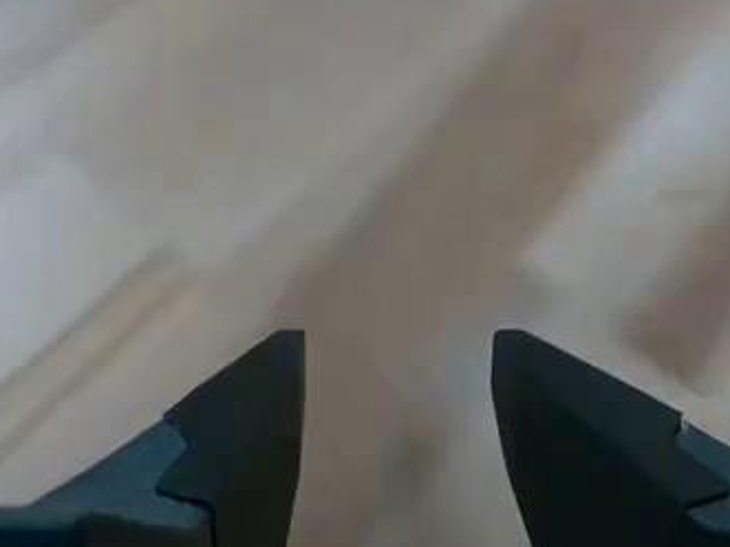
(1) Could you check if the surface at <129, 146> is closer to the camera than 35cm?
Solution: Yep.
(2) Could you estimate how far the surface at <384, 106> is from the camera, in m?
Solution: ~0.172m.
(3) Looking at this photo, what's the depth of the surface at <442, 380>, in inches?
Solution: ~5.8in.
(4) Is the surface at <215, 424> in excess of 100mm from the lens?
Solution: Nope.
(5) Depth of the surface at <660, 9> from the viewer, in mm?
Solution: ~195mm.
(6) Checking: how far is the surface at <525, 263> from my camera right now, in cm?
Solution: ~16.0cm.
